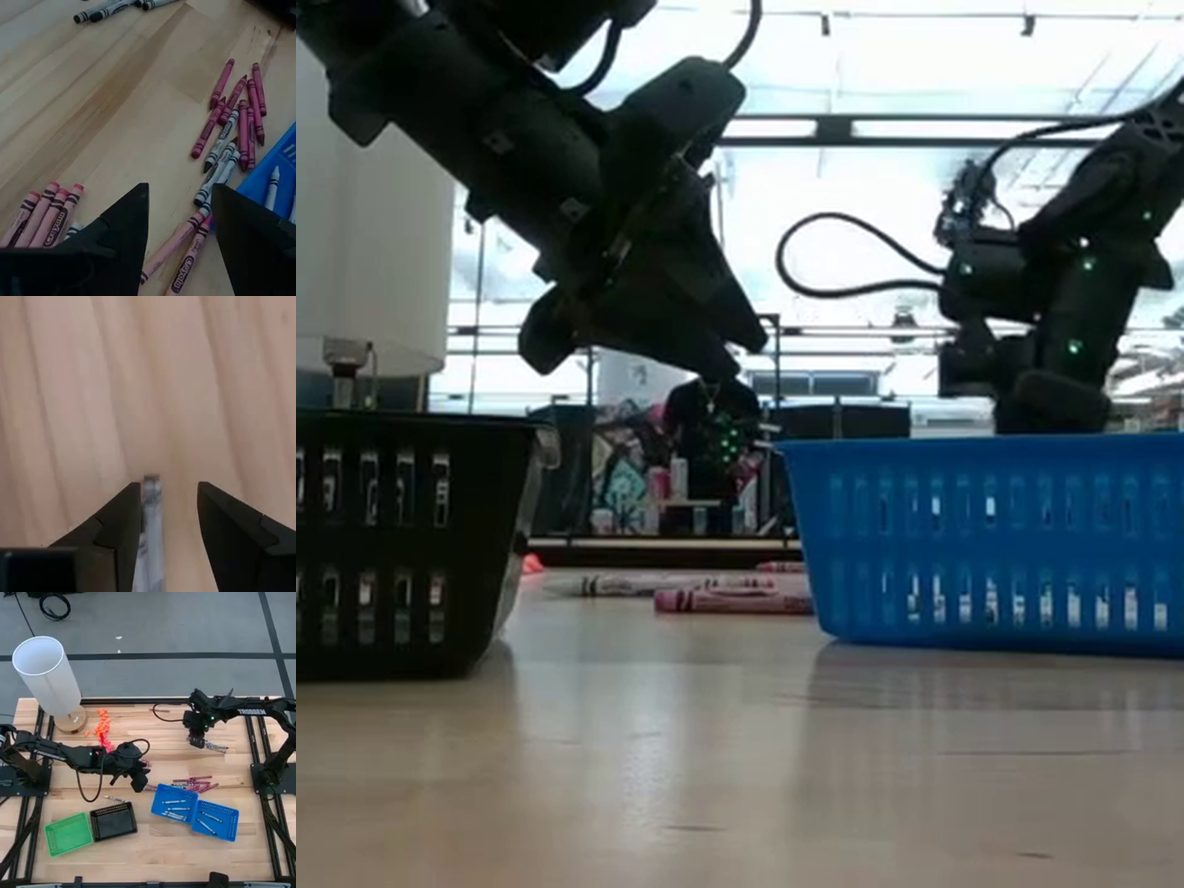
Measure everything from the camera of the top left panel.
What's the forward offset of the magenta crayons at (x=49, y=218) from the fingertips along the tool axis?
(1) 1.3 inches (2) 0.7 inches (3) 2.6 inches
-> (3) 2.6 inches
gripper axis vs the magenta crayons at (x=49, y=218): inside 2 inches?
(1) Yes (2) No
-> (2) No
